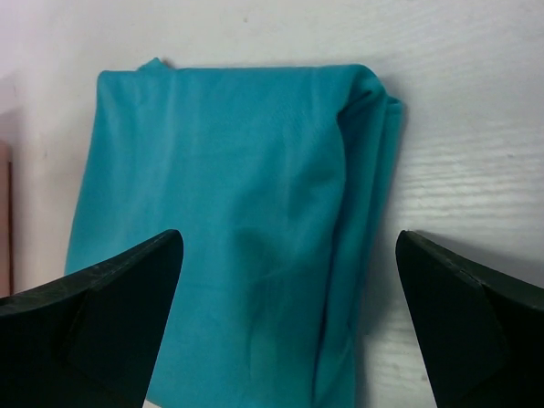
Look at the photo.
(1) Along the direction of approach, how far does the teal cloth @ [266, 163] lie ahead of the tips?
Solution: About 3.2 cm
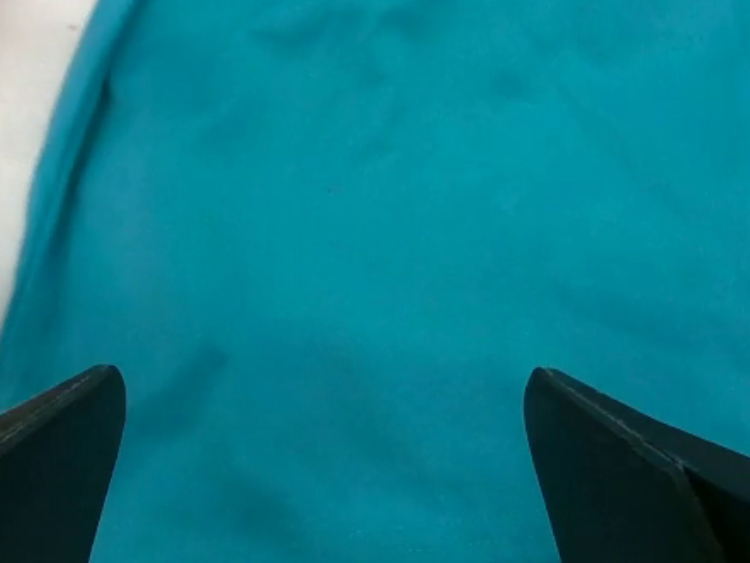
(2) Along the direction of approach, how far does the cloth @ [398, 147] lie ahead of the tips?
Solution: About 13.1 cm
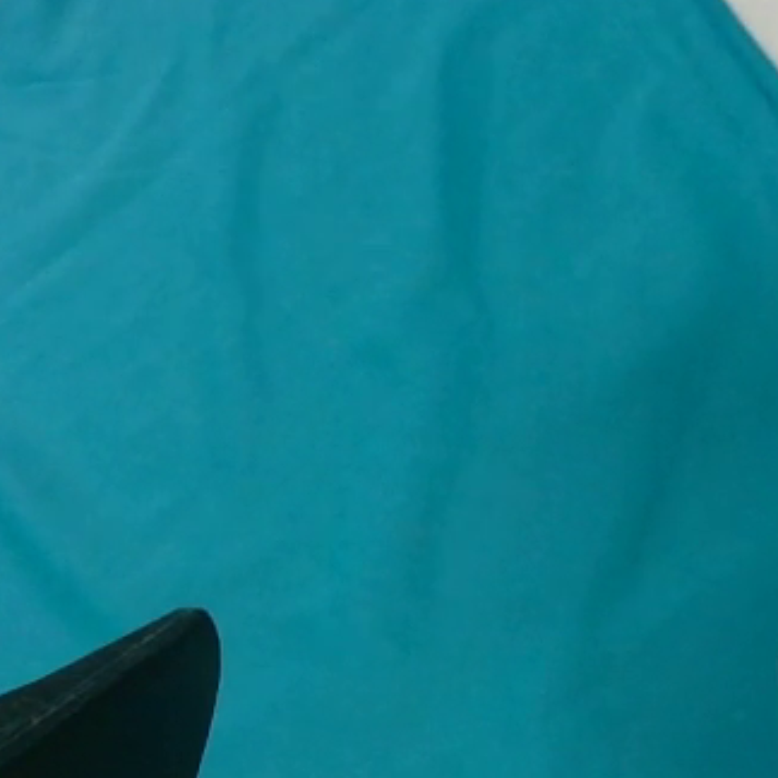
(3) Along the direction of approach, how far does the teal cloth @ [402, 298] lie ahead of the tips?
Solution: About 15.2 cm
